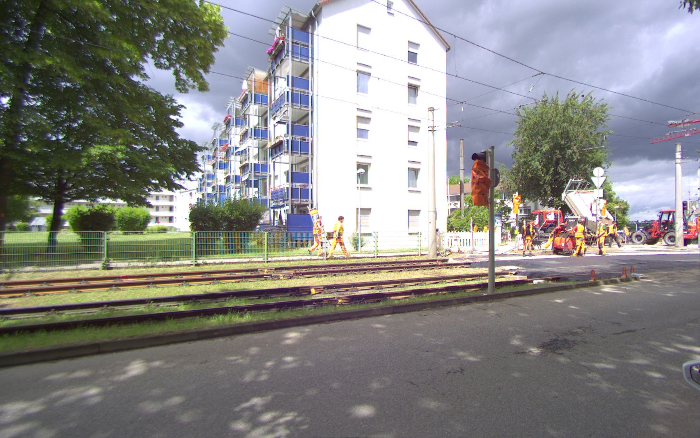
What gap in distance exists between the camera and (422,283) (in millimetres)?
10031

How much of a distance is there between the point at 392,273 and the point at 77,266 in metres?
9.45

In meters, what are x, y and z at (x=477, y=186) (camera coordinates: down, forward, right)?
(-0.74, 7.91, 2.74)

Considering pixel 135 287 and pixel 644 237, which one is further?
pixel 644 237

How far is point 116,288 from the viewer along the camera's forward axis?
822 centimetres

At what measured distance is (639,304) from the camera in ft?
22.2

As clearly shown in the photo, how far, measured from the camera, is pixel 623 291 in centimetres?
807

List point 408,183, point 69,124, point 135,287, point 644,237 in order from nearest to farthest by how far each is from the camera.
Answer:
point 135,287 < point 69,124 < point 408,183 < point 644,237

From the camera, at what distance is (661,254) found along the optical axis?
17.4 metres

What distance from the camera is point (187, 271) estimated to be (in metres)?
10.7

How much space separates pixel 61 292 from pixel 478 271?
11004 millimetres

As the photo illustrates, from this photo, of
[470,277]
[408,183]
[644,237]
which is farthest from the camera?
[644,237]

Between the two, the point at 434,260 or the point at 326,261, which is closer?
the point at 326,261

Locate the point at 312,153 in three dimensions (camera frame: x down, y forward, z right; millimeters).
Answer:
(-3967, 21911, -2413)

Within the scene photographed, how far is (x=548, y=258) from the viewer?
49.5ft

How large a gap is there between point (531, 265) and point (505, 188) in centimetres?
4498

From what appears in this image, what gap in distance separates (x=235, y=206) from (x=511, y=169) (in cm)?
4759

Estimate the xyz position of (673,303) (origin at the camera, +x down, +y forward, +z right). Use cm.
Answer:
(152, 699, 624)

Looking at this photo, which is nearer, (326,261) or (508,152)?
(326,261)

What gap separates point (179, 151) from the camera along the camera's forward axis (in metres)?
16.0

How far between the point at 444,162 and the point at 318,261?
15524 millimetres

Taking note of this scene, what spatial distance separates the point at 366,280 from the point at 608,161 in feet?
176

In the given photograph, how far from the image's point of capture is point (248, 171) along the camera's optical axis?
95.6ft
